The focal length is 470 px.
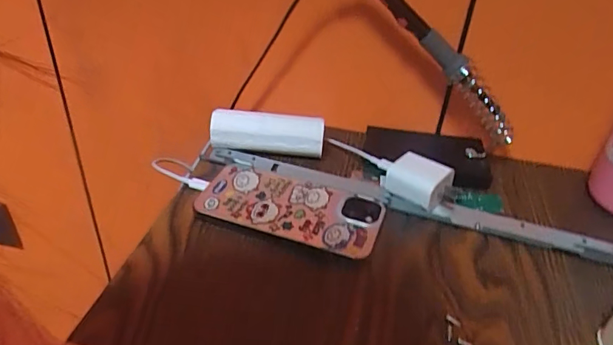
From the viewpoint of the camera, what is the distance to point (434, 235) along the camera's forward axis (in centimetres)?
37.2

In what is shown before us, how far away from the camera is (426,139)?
0.46 metres

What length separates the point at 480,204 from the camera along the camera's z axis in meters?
0.39

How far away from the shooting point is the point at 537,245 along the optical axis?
14.40 inches

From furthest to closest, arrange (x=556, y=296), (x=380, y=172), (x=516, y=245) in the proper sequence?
(x=380, y=172) > (x=516, y=245) > (x=556, y=296)

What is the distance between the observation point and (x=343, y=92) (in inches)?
20.14

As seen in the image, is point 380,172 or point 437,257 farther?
point 380,172

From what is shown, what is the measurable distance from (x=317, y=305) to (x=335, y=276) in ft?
0.09

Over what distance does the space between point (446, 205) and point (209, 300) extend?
20.2 cm

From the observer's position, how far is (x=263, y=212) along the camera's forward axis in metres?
0.37

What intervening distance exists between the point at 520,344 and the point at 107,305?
10.33 inches

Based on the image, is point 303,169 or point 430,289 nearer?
point 430,289

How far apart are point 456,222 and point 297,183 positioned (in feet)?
0.44

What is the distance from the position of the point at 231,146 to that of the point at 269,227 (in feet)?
0.37

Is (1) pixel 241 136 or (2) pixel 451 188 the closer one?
(2) pixel 451 188

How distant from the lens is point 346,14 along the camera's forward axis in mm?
403

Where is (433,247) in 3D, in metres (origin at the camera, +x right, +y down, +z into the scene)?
(0.097, 0.057, 0.362)

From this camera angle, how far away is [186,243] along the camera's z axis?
1.160 ft

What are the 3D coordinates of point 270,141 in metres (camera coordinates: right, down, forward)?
(-0.032, -0.028, 0.428)

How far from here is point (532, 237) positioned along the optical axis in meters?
0.37

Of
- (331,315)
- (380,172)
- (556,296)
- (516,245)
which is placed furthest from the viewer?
(380,172)

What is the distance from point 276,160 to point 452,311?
0.20 m

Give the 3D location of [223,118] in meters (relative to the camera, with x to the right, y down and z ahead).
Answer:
(-0.075, -0.049, 0.426)
